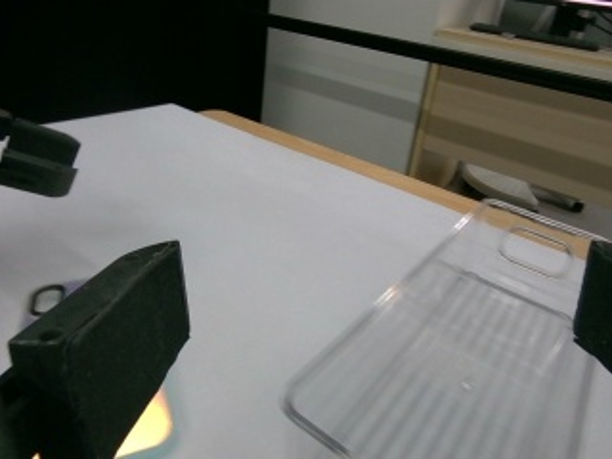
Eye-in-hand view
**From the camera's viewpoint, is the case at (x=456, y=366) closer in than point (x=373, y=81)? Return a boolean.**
True

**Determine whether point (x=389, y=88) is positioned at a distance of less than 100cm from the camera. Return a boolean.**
False

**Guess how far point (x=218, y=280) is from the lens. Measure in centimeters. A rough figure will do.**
Depth: 33cm.

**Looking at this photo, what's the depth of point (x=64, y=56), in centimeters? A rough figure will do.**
Somewhere near 123cm.

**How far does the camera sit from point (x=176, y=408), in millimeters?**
Approximately 229mm.

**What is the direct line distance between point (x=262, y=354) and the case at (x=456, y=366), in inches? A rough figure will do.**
About 5in apart.

